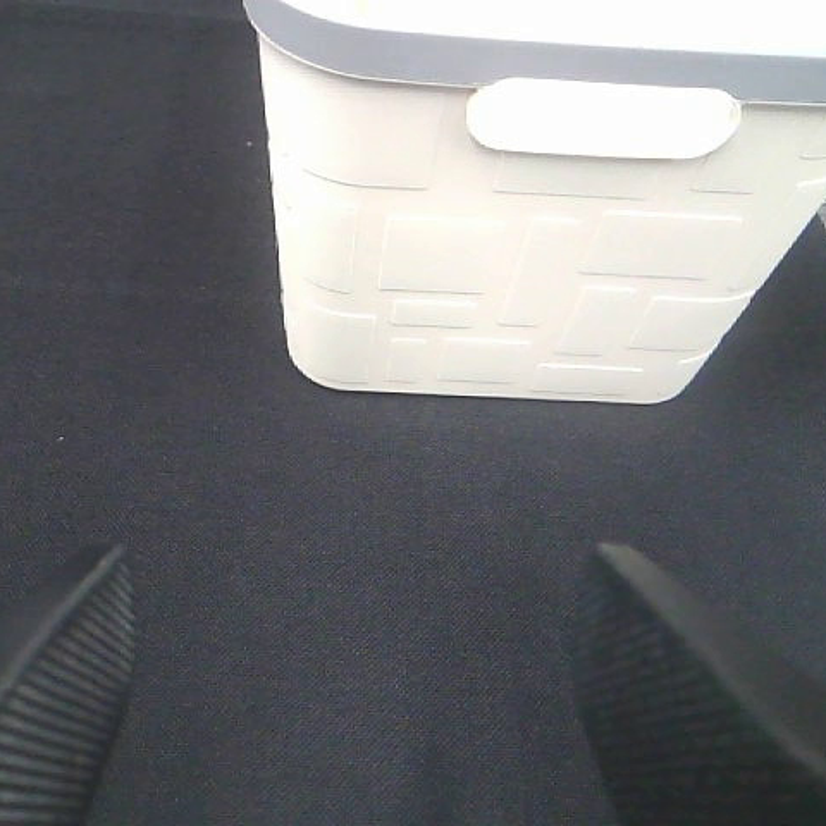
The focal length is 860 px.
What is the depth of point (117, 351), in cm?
45.5
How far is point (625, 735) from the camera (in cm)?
10.3
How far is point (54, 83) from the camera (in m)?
0.60
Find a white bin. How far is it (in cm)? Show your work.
Position in the image: (527, 258)
Endpoints: (274, 202), (823, 202)
Size in pixels = 823 - 274 = 549 px
Actual size ≈ 20.8 cm
Distance from the camera = focal length · actual size / size in pixels = 860 · 20.8 / 549 = 32.6 cm
